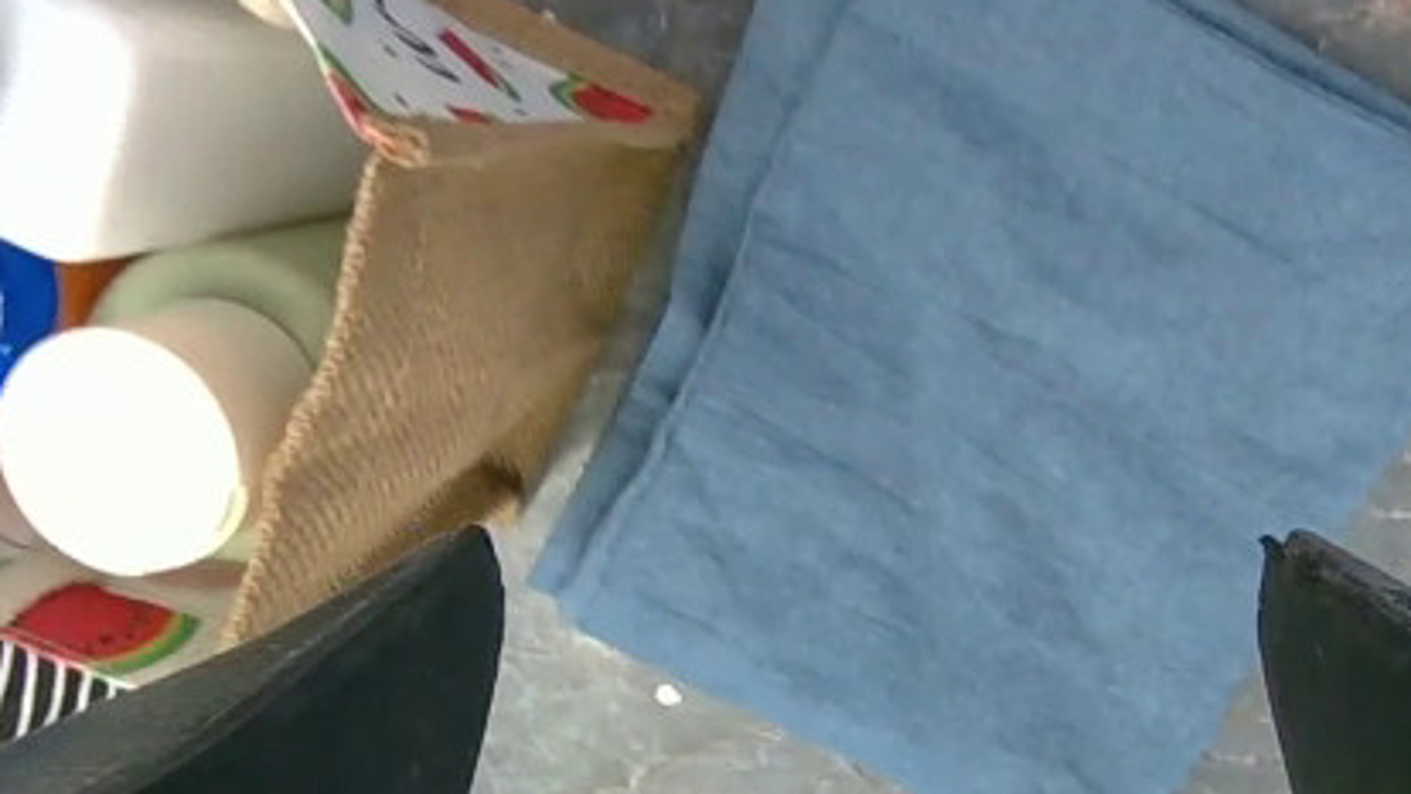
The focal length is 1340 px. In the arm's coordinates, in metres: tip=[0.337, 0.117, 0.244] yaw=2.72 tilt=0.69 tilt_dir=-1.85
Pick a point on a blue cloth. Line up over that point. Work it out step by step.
Blue cloth: pixel (1075, 294)
Going straight down, the gripper lands at: (970, 329)
Error right in the image ≈ 0.028 m
Error up in the image ≈ 0.009 m
Image right, in the arm's axes = (cos(yaw), sin(yaw)) = (cos(2.72), sin(2.72)) = (-0.912, 0.409)
Image up, in the arm's axes = (-sin(yaw), cos(yaw)) = (-0.409, -0.912)
Move = error right × image right + error up × image up = 0.028 × (-0.912, 0.409) + 0.009 × (-0.409, -0.912) = (-0.029, 0.003) m
Goal = tip + move = (0.337, 0.117) + (-0.029, 0.003) = (0.308, 0.120) m
Length of the move = √((-0.029)² + 0.003²) = 0.029 m
Already lined up (within 0.02 m)? 0.029 ≥ 0.02, so no
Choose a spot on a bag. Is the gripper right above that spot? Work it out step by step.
Bag: pixel (523, 141)
Going straight down, the gripper lands at: (970, 329)
Error right in the image ≈ -0.087 m
Error up in the image ≈ 0.049 m
Image right, in the arm's axes = (cos(yaw), sin(yaw)) = (cos(2.72), sin(2.72)) = (-0.912, 0.409)
Image up, in the arm's axes = (-sin(yaw), cos(yaw)) = (-0.409, -0.912)
Move = error right × image right + error up × image up = -0.087 × (-0.912, 0.409) + 0.049 × (-0.409, -0.912) = (0.059, -0.080) m
Goal = tip + move = (0.337, 0.117) + (0.059, -0.080) = (0.396, 0.037) m
Length of the move = √(0.059² + (-0.080)²) = 0.099 m
Lined up (within 0.02 m)? 0.099 ≥ 0.02, so no
